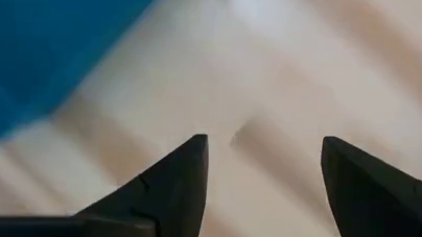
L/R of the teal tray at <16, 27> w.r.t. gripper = Left
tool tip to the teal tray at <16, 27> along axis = 18.7 cm
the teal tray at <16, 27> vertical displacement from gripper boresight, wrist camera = Up: 0.7 cm
